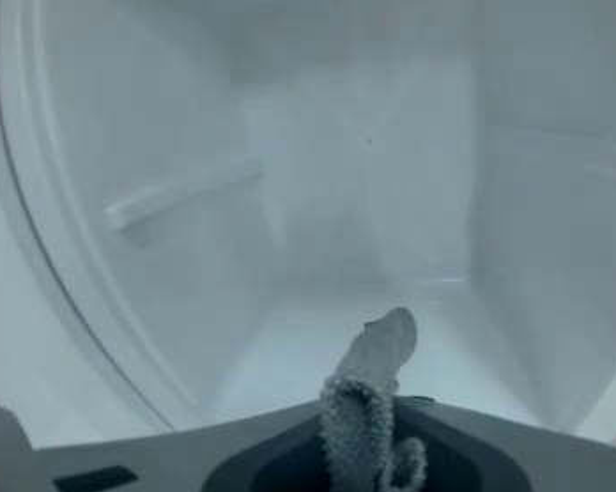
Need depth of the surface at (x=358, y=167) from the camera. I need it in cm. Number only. 21.1
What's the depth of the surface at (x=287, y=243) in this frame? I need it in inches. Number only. 9.9
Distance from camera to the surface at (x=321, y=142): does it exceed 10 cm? yes
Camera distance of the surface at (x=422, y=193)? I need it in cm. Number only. 20.4
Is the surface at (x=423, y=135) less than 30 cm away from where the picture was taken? yes
